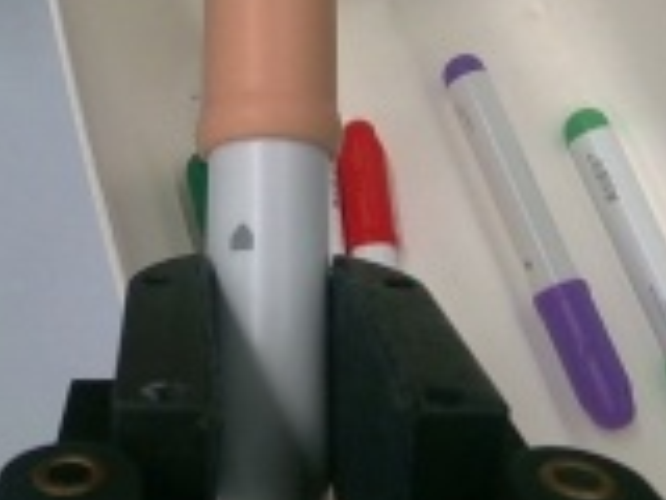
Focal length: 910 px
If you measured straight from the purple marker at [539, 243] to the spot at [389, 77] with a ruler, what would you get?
8.3 cm
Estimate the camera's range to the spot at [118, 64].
26.7 cm
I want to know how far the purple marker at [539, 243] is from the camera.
30.5 cm
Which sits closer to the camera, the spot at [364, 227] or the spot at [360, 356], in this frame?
the spot at [360, 356]
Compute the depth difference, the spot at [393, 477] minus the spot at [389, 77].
-26.1 cm
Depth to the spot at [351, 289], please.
9.4 cm
